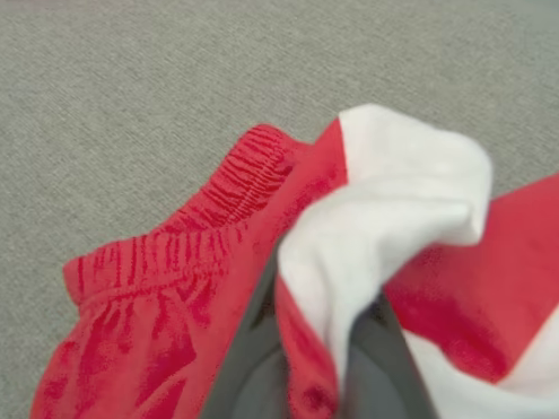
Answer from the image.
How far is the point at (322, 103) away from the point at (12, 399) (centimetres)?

17.6

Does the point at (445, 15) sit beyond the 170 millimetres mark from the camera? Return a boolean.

True

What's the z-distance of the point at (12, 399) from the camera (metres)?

0.193

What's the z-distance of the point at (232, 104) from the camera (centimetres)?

26.9

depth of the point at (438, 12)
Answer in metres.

0.317

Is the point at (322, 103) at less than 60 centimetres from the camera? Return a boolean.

True

